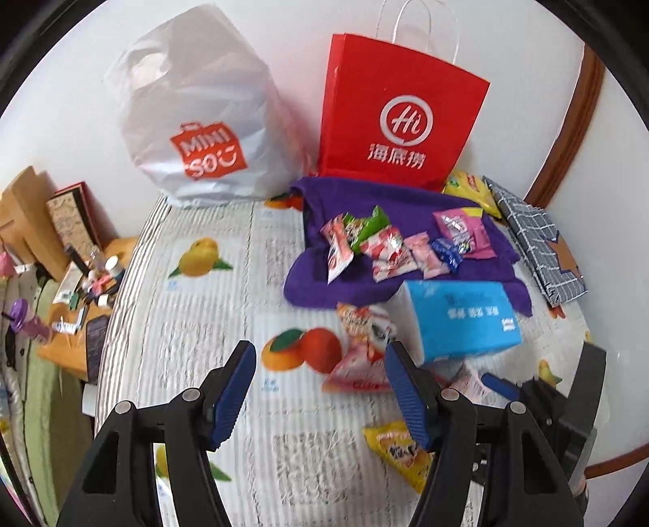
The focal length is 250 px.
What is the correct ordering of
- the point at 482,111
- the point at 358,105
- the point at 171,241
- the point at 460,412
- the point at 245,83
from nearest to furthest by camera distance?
the point at 460,412 < the point at 245,83 < the point at 358,105 < the point at 171,241 < the point at 482,111

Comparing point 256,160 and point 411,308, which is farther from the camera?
point 256,160

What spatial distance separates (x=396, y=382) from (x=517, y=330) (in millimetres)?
244

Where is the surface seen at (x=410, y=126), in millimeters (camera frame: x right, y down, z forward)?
(134, -231, 302)

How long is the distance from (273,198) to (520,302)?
0.438 metres

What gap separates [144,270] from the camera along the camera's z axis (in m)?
0.277

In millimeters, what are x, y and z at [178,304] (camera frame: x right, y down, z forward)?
(-166, 27, 258)

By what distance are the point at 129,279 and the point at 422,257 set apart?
401 mm

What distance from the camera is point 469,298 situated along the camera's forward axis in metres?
0.236

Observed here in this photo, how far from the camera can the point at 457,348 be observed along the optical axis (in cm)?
20.7

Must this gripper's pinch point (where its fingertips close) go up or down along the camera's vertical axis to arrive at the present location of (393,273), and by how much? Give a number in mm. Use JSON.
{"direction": "up", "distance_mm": 45}

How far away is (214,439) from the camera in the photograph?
0.197ft

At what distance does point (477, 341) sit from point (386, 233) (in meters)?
0.167

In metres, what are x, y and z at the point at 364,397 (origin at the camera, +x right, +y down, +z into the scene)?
(0.045, 0.116, 0.227)

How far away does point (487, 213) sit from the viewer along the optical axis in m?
0.449

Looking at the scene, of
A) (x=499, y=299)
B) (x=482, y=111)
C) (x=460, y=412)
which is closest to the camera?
(x=460, y=412)

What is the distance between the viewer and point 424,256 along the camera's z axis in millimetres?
314

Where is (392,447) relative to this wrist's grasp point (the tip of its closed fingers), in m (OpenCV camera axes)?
(0.062, 0.106, 0.041)

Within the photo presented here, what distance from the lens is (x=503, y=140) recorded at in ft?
1.366

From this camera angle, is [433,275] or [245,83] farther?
[433,275]

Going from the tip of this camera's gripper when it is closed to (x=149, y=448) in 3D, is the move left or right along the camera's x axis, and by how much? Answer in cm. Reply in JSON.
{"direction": "left", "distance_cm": 5.7}

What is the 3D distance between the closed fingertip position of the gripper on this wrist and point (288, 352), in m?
0.126

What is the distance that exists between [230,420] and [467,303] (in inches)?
9.73

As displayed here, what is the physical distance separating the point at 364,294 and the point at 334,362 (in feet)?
0.257

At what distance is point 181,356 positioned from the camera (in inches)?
8.82

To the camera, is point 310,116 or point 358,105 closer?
point 358,105

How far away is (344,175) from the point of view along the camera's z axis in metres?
0.378
